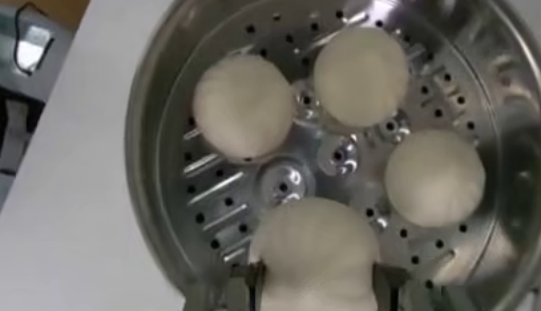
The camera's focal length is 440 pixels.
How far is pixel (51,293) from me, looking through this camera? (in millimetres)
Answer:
455
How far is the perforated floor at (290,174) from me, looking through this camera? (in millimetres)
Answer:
345
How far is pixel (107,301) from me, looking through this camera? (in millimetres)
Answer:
457
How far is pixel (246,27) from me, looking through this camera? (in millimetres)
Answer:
363
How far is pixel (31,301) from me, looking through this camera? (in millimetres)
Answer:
452
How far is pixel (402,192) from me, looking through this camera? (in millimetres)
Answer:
322
